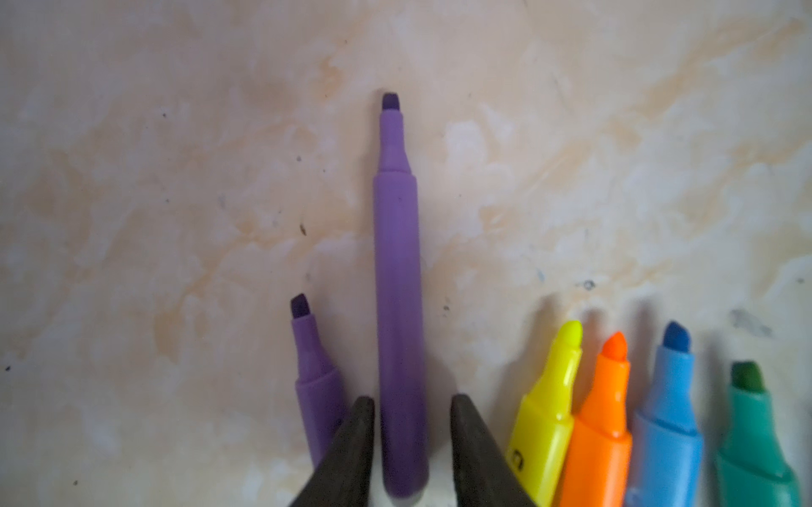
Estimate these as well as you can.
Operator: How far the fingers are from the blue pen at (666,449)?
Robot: Around 72 mm to the blue pen at (666,449).
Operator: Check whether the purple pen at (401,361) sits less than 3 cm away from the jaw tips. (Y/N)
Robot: Y.
